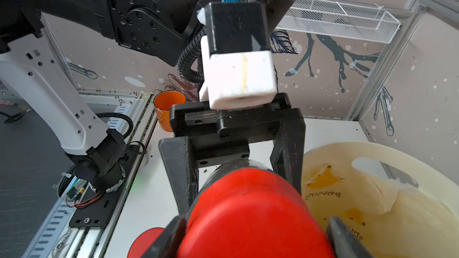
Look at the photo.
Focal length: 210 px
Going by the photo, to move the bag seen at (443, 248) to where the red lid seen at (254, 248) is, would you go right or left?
Left
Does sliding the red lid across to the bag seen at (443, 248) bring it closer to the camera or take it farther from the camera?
Farther
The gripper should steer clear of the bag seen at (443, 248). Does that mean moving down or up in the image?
Up
